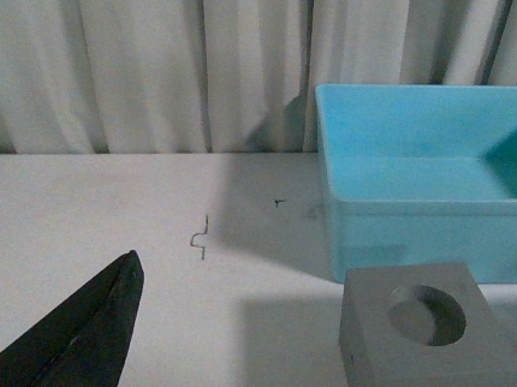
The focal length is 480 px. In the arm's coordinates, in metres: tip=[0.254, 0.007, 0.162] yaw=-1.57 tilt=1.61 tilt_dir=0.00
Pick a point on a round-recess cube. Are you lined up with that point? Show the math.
Round-recess cube: pixel (428, 355)
Where the gripper would land, going straight down: below the image
Gap right in the image ~ 0.080 m
Gap up in the image ~ 0.108 m
Image right, in the arm's axes = (cos(yaw), sin(yaw)) = (cos(-1.57), sin(-1.57)) = (0.001, -1.000)
Image up, in the arm's axes = (-sin(yaw), cos(yaw)) = (1.000, 0.001)
Move = gap right * image right + gap up * image up = 0.080 * (0.001, -1.000) + 0.108 * (1.000, 0.001) = (0.108, -0.080) m
Target = tip + move = (0.254, 0.007) + (0.108, -0.080) = (0.362, -0.073) m
Distance to move = sqrt(0.108**2 + (-0.080)**2) = 0.134 m
Lined up (within 0.02 m)? 0.134 >= 0.02, so no
